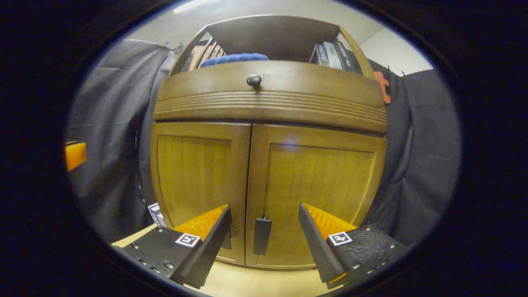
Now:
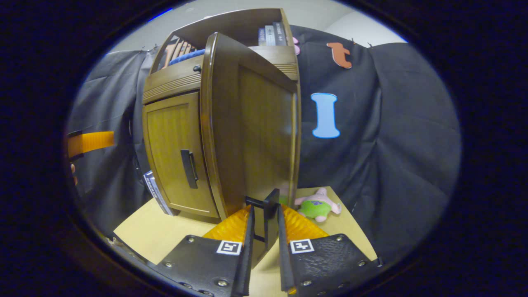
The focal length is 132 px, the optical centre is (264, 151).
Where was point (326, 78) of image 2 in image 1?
hidden
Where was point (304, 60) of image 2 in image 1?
hidden
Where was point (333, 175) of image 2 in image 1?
hidden
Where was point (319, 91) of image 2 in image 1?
hidden
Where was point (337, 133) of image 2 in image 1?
hidden
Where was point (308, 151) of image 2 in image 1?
hidden
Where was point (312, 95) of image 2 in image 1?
hidden
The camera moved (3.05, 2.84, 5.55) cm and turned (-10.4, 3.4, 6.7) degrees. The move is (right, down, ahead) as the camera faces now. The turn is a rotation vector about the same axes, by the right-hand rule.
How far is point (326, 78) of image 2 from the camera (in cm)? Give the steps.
Same point in image 1: hidden, so can't triangulate
Depth by eye ~ 63.5 cm
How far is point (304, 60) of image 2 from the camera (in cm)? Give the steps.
Same point in image 1: hidden, so can't triangulate
Depth by eye ~ 62.2 cm
